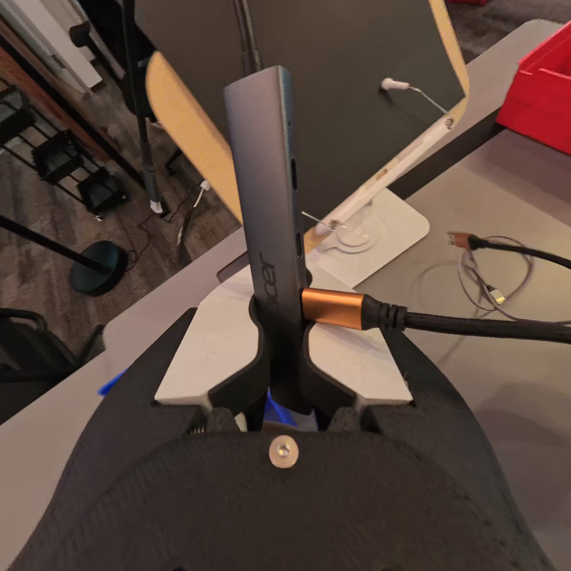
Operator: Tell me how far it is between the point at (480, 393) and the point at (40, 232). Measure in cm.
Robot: Around 282.5 cm.
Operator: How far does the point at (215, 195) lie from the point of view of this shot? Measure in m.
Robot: The point at (215, 195) sits about 1.634 m away.
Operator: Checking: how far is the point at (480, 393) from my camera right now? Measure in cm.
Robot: It's about 32.5 cm away.
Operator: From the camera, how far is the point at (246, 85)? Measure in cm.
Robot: 6.4 cm from the camera.
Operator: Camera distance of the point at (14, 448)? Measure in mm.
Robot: Depth: 514 mm.
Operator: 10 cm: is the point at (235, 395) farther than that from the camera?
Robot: No
